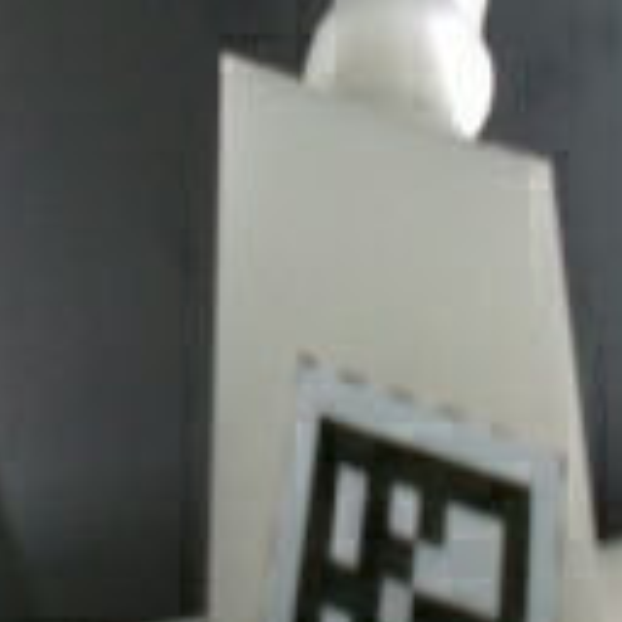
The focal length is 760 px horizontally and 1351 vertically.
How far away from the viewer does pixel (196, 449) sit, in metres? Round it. 0.20 m
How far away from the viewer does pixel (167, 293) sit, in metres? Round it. 0.19 m
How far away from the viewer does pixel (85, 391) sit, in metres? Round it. 0.20 m
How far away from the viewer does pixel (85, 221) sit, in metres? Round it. 0.19 m
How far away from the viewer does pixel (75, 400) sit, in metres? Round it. 0.20 m
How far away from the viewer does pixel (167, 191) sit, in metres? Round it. 0.18 m
